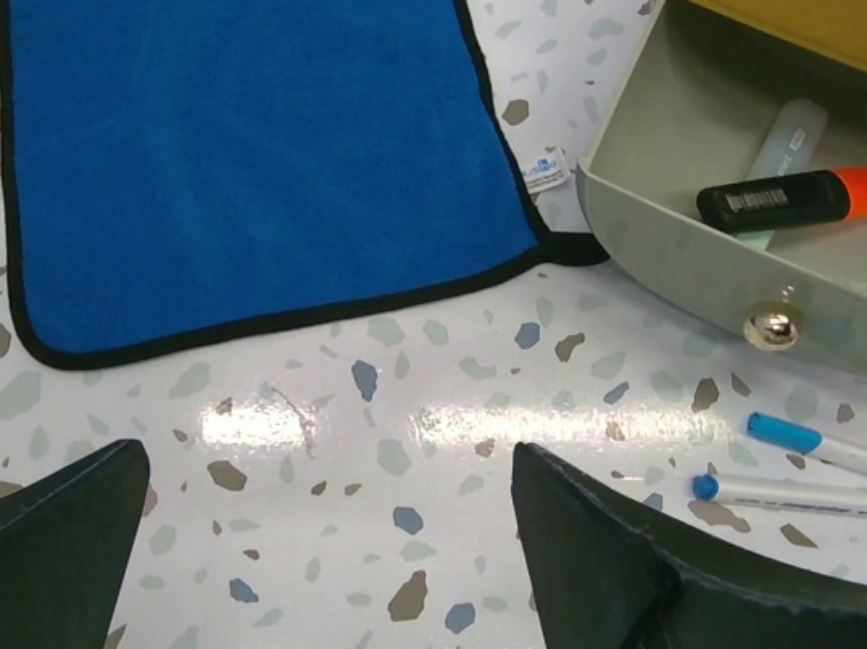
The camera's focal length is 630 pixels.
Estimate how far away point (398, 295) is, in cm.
33.6
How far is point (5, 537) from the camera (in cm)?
8.8
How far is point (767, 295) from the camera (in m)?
0.269
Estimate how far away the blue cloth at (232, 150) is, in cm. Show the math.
Actual span ≈ 28.6 cm
Edge pixels: (4, 165), (502, 134)
Span in the image = √((502 - 4)² + (165 - 134)²) = 499 px
Distance from the camera = focal length · actual span / span in the image = 630 · 28.6 / 499 = 36.1 cm
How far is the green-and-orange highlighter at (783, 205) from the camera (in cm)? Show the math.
Actual span ≈ 2.5 cm
Edge pixels: (780, 176), (786, 227)
Span in the image = √((786 - 780)² + (227 - 176)²) = 51 px
Distance from the camera = focal length · actual span / span in the image = 630 · 2.5 / 51 = 30.9 cm
